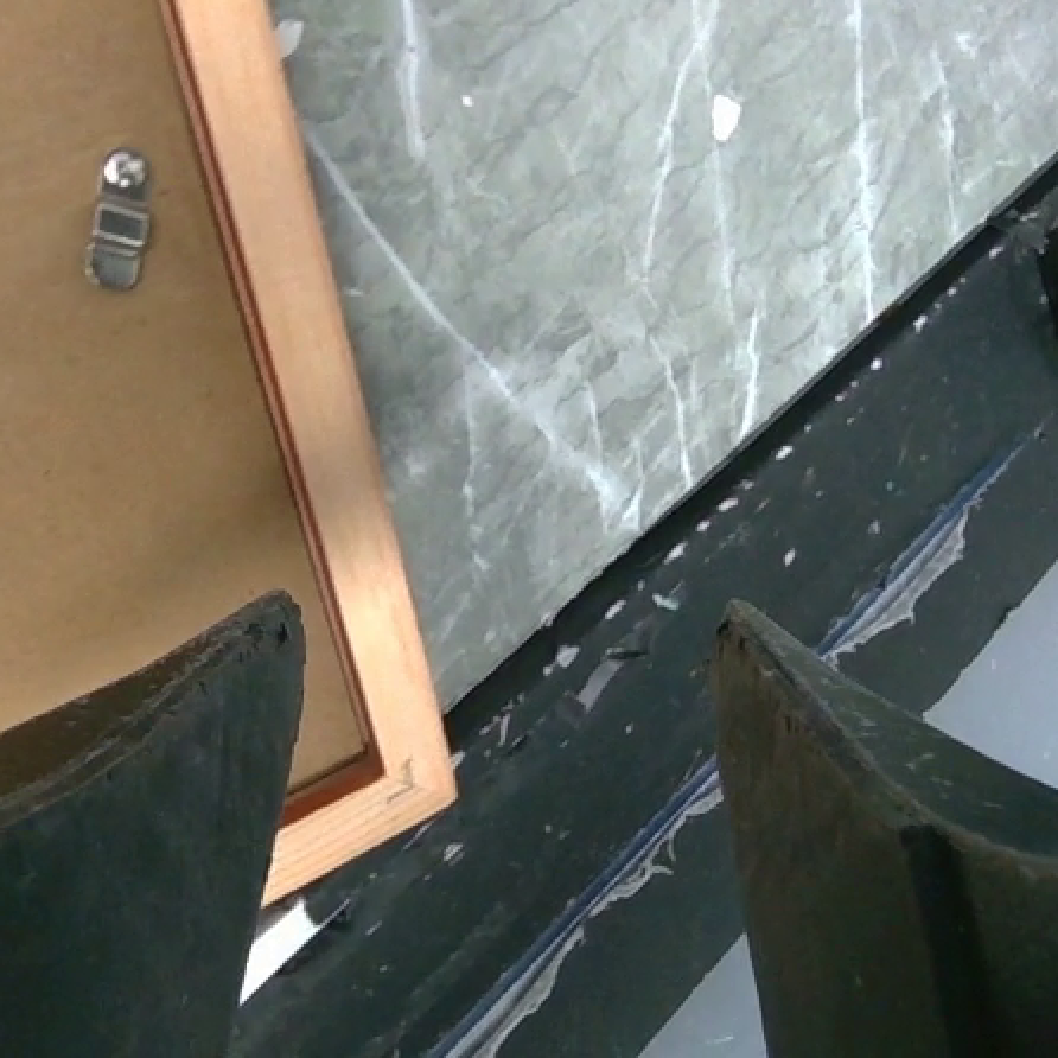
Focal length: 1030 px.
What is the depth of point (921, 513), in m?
0.31
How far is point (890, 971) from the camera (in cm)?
7.2
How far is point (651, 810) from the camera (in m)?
0.27
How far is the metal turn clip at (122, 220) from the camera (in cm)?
16.8
